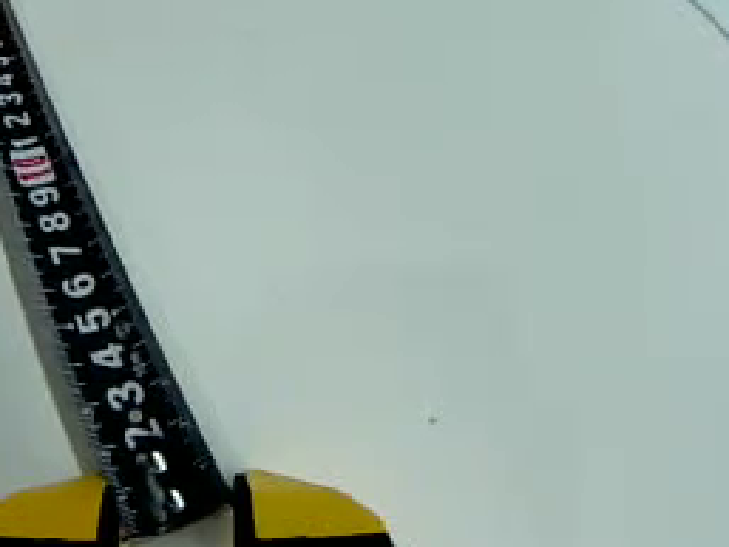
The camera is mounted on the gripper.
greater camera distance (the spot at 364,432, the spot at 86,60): The spot at 86,60.
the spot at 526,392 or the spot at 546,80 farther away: The spot at 546,80.
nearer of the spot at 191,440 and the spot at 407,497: The spot at 191,440.
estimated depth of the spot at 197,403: 5.4 inches.
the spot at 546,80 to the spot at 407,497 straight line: 6.7 inches.
